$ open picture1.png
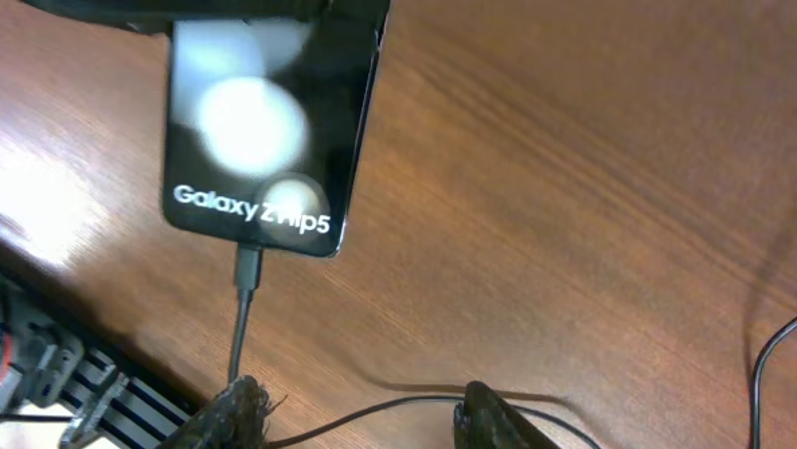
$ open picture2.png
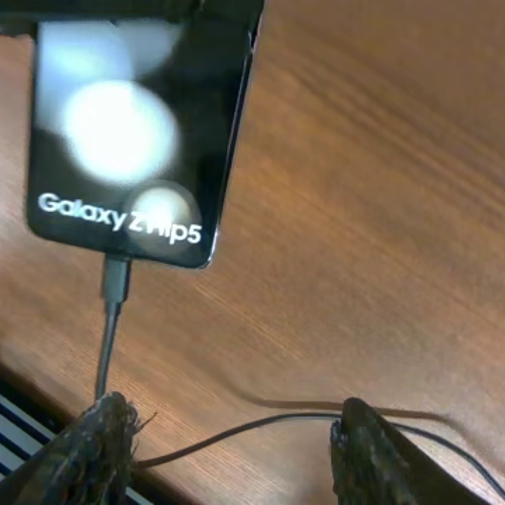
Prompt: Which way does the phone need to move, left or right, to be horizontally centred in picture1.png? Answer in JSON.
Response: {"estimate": "right"}

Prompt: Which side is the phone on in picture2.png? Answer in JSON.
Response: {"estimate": "left"}

